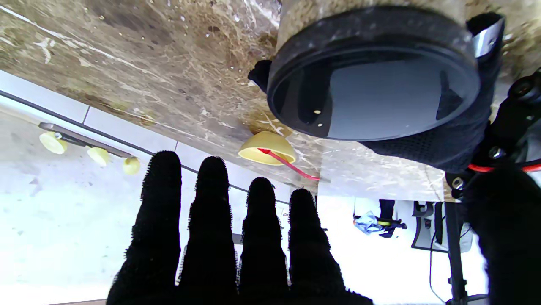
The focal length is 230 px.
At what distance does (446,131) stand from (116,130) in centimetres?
61.3

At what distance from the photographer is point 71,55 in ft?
0.892

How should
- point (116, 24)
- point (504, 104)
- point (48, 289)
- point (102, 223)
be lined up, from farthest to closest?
point (102, 223)
point (48, 289)
point (116, 24)
point (504, 104)

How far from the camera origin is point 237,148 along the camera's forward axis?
0.512 metres

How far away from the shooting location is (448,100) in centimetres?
9.1

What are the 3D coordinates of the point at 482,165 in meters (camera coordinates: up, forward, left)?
(-0.011, 0.176, -0.169)

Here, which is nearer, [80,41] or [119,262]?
[80,41]

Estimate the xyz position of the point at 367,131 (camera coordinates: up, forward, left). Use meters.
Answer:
(0.010, 0.123, -0.056)

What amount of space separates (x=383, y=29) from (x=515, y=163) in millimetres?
179

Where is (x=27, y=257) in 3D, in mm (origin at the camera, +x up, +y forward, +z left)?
(-181, 386, 402)

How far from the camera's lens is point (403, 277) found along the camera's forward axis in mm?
1979

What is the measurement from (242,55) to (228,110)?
12.9cm

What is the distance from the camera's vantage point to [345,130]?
125 millimetres

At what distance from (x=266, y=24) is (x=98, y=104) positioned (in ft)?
1.240

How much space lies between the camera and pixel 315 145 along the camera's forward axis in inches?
16.67

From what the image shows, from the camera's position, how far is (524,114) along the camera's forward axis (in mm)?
159

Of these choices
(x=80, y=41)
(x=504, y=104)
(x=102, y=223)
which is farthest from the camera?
(x=102, y=223)

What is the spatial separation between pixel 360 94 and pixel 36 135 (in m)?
0.566

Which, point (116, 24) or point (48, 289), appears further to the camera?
point (48, 289)

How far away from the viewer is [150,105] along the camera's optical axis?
37.4cm

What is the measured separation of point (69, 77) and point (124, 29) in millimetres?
193

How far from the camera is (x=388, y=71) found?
0.271 feet

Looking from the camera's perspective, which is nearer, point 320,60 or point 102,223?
point 320,60
